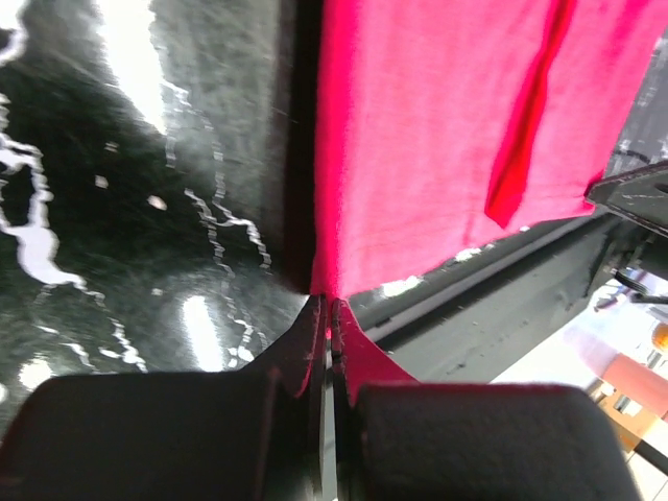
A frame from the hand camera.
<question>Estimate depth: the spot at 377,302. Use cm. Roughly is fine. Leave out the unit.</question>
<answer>20</answer>
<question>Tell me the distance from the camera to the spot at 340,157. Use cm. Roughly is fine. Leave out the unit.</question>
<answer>13</answer>
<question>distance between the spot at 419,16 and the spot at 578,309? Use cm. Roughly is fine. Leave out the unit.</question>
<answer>39</answer>
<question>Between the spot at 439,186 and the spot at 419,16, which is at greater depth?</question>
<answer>spot at 439,186</answer>
